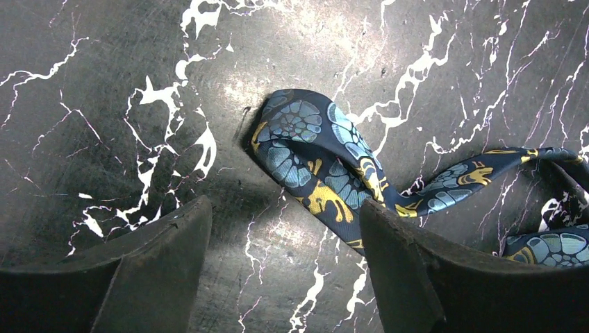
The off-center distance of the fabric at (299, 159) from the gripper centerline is 0.9 cm right.
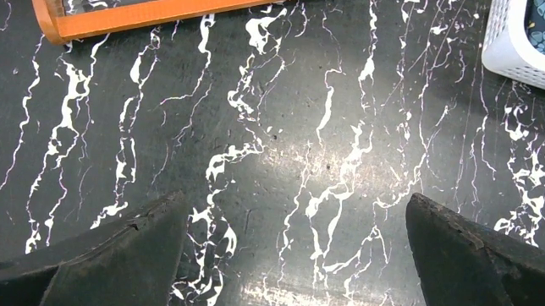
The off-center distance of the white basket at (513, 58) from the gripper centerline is 20.3 cm right.
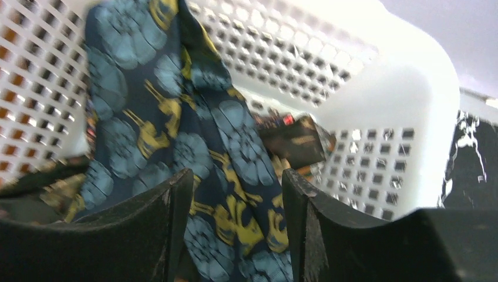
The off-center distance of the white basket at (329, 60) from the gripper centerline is 6.5 cm right.
